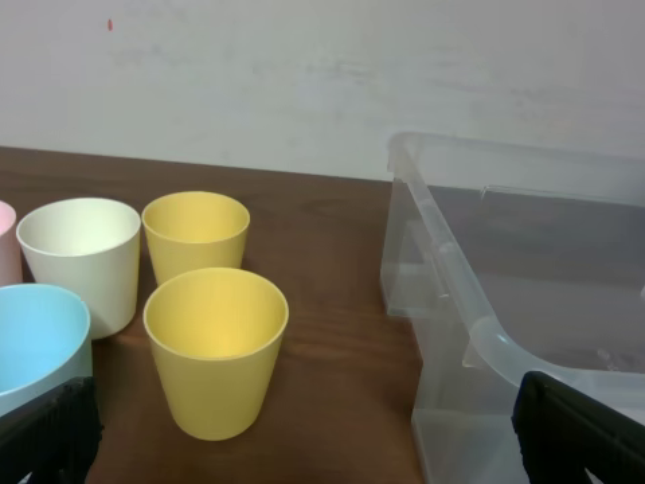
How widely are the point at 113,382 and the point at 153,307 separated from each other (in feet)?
0.311

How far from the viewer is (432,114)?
576mm

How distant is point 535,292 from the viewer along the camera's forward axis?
43.5 cm

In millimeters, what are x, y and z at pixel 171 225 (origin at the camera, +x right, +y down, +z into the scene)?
(-117, -13, 332)

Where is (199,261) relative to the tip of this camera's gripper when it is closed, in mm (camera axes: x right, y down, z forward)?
(-76, -21, 194)

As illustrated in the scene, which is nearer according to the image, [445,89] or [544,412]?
[544,412]

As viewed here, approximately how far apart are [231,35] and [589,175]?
407 millimetres

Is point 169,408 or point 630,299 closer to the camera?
point 169,408

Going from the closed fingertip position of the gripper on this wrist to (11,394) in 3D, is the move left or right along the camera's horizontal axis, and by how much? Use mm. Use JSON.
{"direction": "left", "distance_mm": 126}

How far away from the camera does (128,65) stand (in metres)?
0.519

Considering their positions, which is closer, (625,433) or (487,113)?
(625,433)

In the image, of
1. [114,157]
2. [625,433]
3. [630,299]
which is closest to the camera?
[625,433]

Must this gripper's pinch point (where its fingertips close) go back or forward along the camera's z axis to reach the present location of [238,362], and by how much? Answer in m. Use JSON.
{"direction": "forward", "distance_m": 0.117}

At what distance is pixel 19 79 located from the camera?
0.518 meters

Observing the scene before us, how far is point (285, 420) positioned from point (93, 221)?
0.200 meters

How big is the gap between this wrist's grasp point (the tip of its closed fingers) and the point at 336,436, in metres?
0.200

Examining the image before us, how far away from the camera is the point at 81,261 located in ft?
0.849

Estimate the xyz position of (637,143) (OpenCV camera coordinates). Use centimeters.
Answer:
(43.0, -13.5, 61.6)

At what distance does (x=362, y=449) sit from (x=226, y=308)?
12.0cm

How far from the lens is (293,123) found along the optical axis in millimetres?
570

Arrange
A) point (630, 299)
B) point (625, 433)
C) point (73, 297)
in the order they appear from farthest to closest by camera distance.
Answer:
point (630, 299)
point (73, 297)
point (625, 433)

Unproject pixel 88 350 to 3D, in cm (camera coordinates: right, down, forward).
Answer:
(-11.7, 5.4, 20.9)

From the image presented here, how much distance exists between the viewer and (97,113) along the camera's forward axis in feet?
1.790

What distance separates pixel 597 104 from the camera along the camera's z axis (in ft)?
1.912

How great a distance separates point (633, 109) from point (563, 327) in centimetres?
37.2

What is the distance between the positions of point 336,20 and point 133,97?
268mm

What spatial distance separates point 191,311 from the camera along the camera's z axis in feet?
0.852
